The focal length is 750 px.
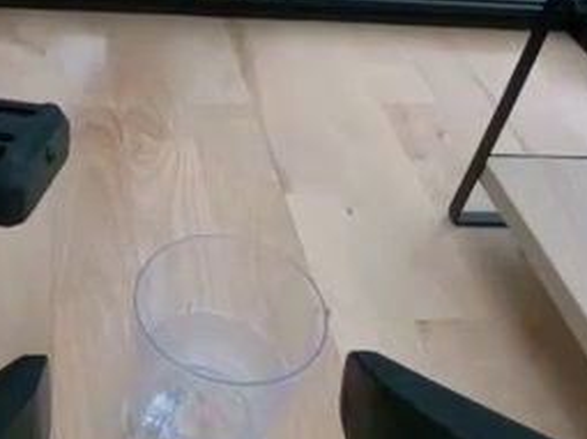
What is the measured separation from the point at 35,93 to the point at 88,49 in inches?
2.72

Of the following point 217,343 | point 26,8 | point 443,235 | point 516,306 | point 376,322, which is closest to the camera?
point 217,343

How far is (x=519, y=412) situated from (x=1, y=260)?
265 millimetres

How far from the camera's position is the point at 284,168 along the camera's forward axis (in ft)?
1.56

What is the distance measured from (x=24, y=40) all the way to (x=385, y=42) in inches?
11.14

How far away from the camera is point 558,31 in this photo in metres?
0.70

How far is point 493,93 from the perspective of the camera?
23.63 inches

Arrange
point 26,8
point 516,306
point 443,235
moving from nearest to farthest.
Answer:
point 516,306 → point 443,235 → point 26,8

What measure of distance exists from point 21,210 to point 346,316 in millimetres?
224

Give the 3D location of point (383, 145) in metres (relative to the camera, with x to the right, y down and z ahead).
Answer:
(0.055, -0.048, 0.517)

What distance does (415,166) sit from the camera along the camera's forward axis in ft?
1.67

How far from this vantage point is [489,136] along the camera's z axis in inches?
17.44

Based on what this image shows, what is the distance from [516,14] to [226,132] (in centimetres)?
31.2

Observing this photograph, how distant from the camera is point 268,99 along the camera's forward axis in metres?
0.53

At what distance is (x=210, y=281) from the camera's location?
0.30 metres

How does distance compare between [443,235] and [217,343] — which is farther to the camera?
[443,235]

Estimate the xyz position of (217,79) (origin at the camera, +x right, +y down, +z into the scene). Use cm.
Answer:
(-5.6, -9.9, 53.2)

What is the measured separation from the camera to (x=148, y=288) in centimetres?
27.7

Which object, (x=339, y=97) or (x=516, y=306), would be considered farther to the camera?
(x=339, y=97)

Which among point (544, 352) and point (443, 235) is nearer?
point (544, 352)

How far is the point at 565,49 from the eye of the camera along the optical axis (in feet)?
2.22

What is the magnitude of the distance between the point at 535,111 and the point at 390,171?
0.504 ft

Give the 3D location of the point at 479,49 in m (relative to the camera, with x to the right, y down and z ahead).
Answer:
(0.141, -0.135, 0.645)
